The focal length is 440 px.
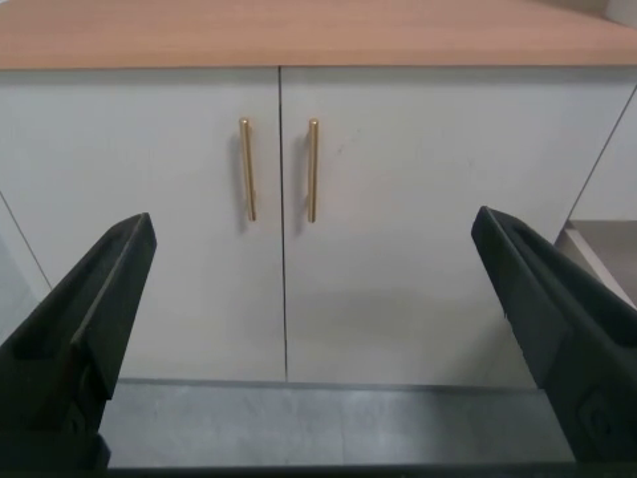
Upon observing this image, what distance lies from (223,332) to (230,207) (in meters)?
0.287

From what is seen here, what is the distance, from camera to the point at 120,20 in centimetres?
54.4

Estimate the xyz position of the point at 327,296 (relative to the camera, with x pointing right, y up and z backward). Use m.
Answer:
(0.011, -0.096, -0.720)

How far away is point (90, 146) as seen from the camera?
52.2 centimetres

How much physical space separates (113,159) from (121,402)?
632 mm

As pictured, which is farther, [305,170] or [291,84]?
[305,170]

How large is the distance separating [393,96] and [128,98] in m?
0.305

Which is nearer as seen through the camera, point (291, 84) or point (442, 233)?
point (291, 84)

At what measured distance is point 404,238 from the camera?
63.9 centimetres

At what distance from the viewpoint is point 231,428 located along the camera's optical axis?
2.964ft

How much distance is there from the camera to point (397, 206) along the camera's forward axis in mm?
600

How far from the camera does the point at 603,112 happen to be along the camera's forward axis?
0.521m

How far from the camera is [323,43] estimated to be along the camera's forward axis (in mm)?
466

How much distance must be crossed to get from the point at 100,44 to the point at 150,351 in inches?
22.28

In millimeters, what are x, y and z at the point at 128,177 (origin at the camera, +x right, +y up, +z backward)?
(-256, 82, -553)

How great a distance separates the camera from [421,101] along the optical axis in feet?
1.646

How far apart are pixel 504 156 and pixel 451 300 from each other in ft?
0.900

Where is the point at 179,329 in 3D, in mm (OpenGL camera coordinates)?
(-257, -167, -768)

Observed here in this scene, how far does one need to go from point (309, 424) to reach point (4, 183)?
732mm

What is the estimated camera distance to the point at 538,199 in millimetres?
603
